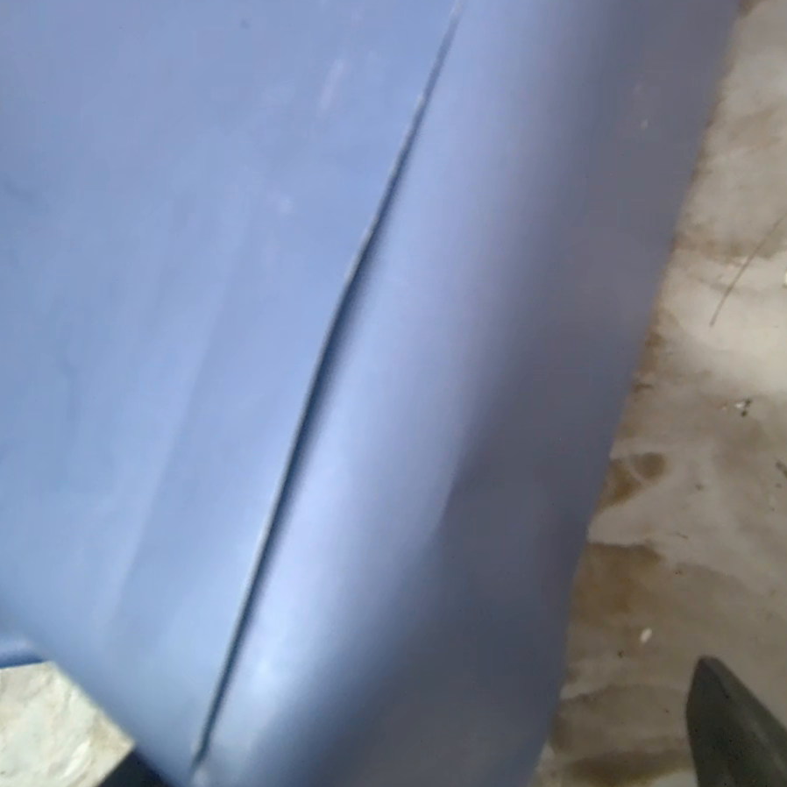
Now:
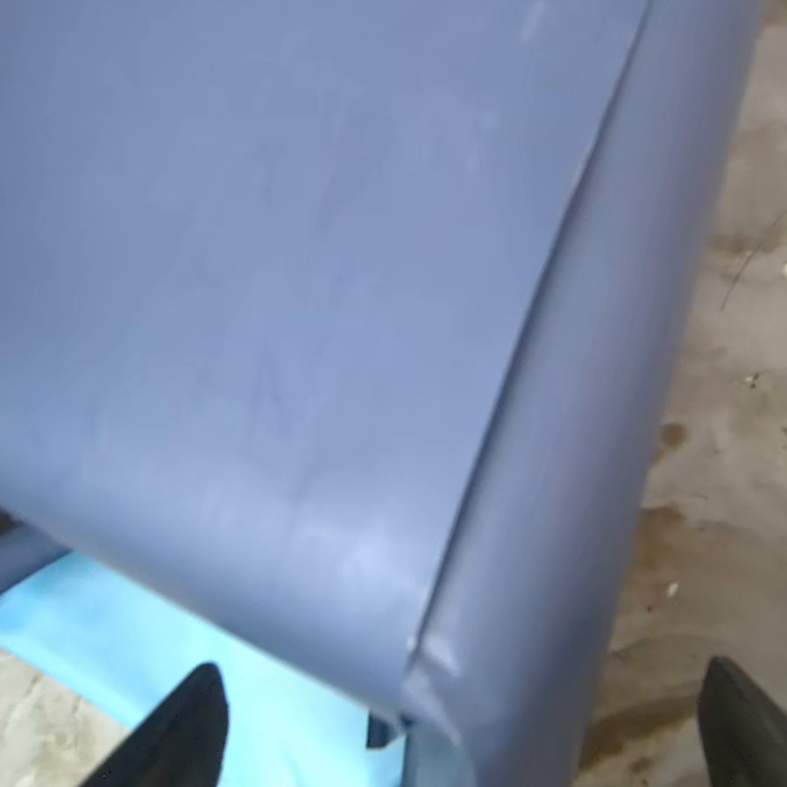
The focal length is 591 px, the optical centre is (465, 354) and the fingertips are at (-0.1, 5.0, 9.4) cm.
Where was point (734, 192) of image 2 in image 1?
[729, 189]
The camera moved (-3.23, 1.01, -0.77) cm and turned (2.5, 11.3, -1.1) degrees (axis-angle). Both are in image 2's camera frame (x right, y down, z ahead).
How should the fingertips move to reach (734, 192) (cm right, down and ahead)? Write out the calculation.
Match in image 1: (729, 189)
Lens distortion: small
Without the rotation = (729, 189) rotated by (-2.5, -11.3, 1.1) degrees = (600, 230)
Disparity in x = 600 - 734 = -134 px
Pixels from centre = 600 - 465 = 135 px
Depth = (focal length * move right - pixels from centre * move ahead) / disparity = (591 * (-3.23) - 135 * (-0.77)) / (-134) = (-1908.93 - (-103.95)) / (-134) = -1804.98 / (-134) = 13.5 cm
Right of the camera: about 6.2 cm
Down from the camera: about -3.5 cm
From the fingertips = (right, down, depth) - fingertips = (6.2, -3.5, 13.5) - (-0.1, 5.0, 9.4) = (6.3, -8.5, 4.1) cm
Would closing now pinch that exact spot? no
